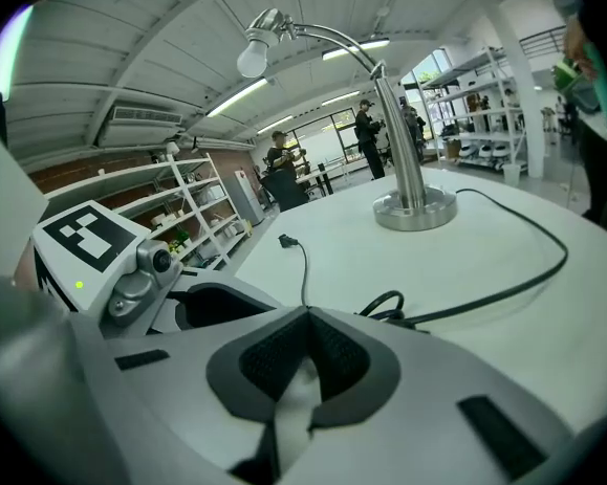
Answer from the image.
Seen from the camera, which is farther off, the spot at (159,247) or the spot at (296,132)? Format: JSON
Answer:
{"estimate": "spot at (296,132)"}
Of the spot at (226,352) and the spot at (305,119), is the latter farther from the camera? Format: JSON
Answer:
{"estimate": true}
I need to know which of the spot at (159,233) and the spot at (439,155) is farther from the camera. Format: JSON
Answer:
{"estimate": "spot at (439,155)"}
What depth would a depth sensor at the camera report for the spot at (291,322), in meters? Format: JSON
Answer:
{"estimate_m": 0.09}
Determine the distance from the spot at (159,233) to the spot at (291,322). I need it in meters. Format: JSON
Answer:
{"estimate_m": 2.40}
